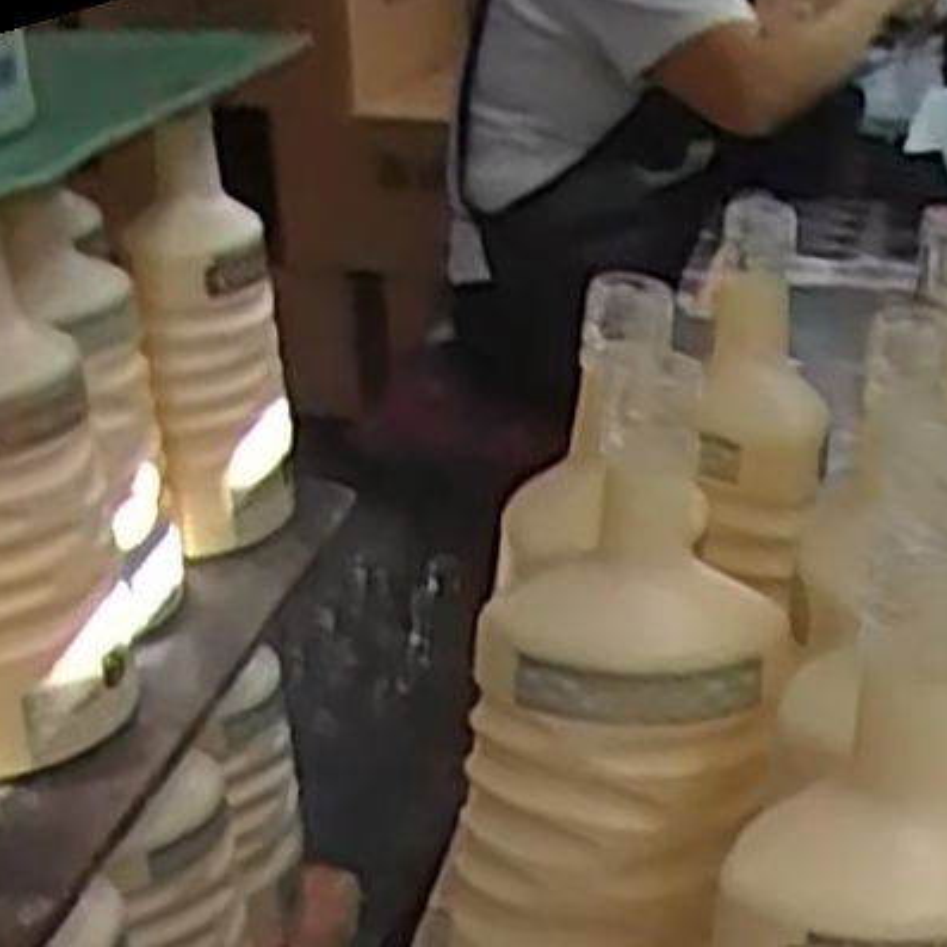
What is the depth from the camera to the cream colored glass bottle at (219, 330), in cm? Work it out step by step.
Opposite edges: (172, 117), (254, 543)
Real size parallel to the image plane ≈ 20.3 cm
Size in the image = √((254 − 172)² + (543 − 117)²) = 434 px
Focal length ≈ 1800 px
Distance from the camera = focal length × real size / size in the image = 1800 × 20.3 / 434 = 84.2 cm
